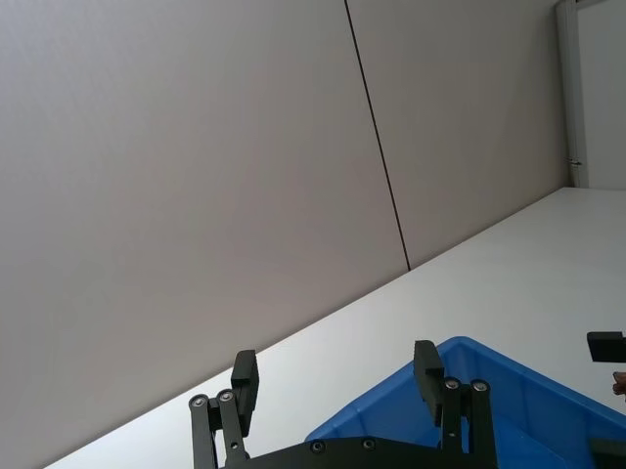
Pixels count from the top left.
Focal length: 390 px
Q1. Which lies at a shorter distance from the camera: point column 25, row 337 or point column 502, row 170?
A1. point column 25, row 337

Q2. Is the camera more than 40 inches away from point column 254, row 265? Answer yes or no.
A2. No

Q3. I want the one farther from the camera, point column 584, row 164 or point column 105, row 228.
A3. point column 584, row 164

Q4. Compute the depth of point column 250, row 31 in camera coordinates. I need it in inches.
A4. 19.2

